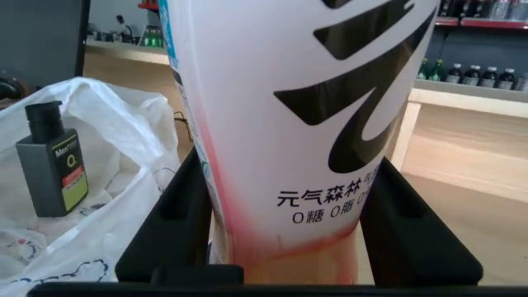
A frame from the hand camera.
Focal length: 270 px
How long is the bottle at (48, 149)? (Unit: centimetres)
13.5 centimetres.

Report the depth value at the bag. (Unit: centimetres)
29.2 centimetres.

